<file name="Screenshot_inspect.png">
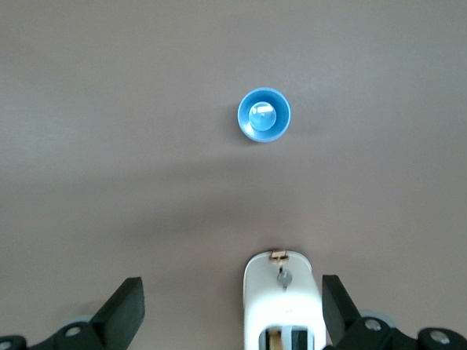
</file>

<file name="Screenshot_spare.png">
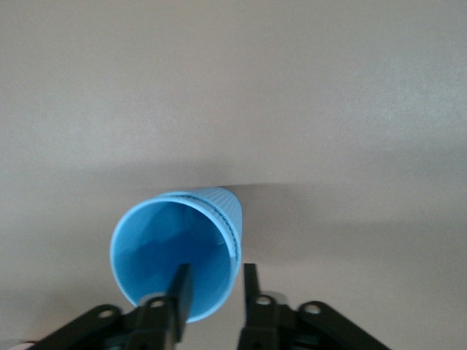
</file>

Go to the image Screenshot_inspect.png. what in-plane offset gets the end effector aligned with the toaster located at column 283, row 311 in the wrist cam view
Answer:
0.058 m right, then 0.184 m down
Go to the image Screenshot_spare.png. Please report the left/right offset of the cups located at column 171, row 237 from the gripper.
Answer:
0.046 m left
